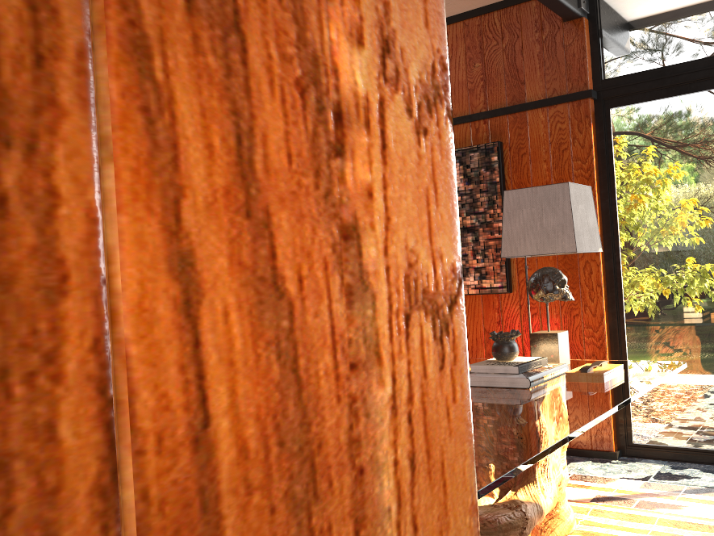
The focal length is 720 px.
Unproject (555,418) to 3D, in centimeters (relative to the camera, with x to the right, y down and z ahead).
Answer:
(54, 41, 193)

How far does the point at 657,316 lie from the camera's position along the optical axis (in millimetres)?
3730

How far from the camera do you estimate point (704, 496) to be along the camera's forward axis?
3.11 m

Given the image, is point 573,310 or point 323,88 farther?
point 573,310

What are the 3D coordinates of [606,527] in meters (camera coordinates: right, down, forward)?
(0.99, 1.02, 2.82)

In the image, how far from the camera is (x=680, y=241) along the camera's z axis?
366 cm

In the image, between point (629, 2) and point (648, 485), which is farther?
point (629, 2)

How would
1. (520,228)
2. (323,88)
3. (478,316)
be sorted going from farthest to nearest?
(478,316), (520,228), (323,88)

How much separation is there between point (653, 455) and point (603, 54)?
2.15 metres

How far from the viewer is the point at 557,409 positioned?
80.5 inches

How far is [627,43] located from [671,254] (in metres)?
1.14

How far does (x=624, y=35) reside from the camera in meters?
3.79

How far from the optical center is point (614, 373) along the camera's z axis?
8.34ft

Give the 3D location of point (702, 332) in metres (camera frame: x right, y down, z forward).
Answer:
(1.74, 0.33, 3.61)

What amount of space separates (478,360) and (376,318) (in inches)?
124

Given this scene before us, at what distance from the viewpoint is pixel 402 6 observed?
242 millimetres

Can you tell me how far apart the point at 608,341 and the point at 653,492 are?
872 millimetres

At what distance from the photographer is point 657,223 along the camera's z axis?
3722mm

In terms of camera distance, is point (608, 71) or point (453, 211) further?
point (608, 71)

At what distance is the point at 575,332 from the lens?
3.91 metres

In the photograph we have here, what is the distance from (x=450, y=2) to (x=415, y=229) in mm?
4149

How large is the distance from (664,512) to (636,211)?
1560mm

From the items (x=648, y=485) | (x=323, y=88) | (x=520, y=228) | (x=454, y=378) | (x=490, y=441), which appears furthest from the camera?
(x=648, y=485)
